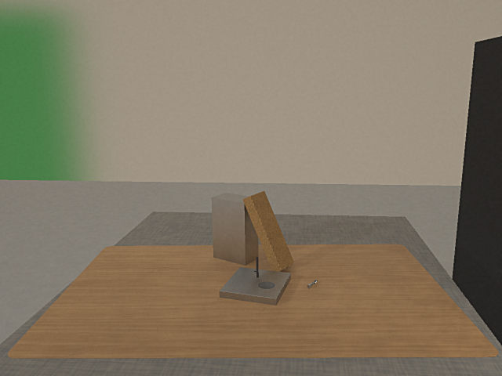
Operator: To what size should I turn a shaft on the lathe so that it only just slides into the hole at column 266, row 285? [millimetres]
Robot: 31 millimetres
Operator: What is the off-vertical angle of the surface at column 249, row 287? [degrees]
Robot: 90 degrees
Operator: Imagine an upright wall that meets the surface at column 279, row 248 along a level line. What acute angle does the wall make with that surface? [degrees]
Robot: 27 degrees
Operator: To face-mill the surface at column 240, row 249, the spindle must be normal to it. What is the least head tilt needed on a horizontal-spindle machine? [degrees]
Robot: 0 degrees
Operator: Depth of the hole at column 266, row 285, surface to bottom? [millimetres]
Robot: 9 millimetres
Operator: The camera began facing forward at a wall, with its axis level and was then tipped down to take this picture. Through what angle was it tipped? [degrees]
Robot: 13 degrees
